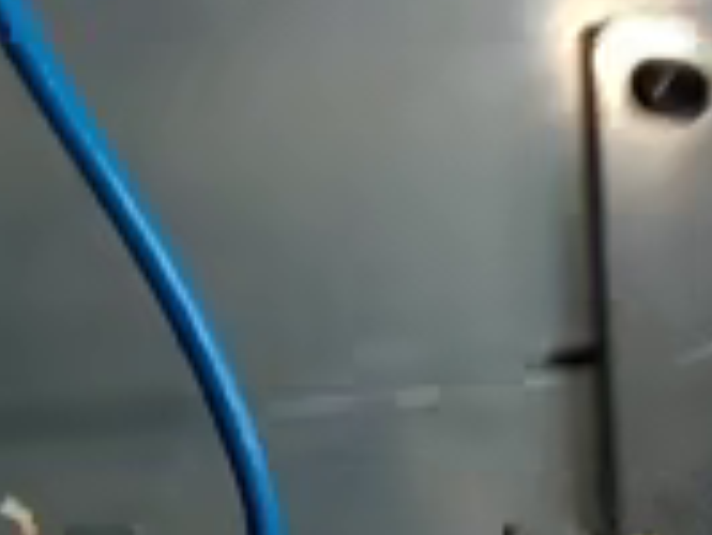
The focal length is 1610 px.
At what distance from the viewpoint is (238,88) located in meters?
0.226

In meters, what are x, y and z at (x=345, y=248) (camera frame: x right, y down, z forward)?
(-0.002, -0.003, 0.233)

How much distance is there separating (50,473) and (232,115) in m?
0.058

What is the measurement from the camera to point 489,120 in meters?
0.233

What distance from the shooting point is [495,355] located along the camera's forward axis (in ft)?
0.787

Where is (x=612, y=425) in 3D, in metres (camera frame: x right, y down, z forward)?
(0.038, 0.024, 0.241)

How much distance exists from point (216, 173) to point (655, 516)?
8.4cm

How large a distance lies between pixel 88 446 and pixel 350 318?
0.043m

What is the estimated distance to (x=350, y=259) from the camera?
233 mm

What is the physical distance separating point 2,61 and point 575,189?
0.274ft

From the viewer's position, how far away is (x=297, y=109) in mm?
228

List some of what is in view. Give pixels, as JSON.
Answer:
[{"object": "blue cable", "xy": [93, 168]}]

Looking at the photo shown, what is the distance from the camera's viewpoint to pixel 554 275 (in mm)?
239

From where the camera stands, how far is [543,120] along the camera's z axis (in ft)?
0.770

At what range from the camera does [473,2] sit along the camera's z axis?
0.230 metres
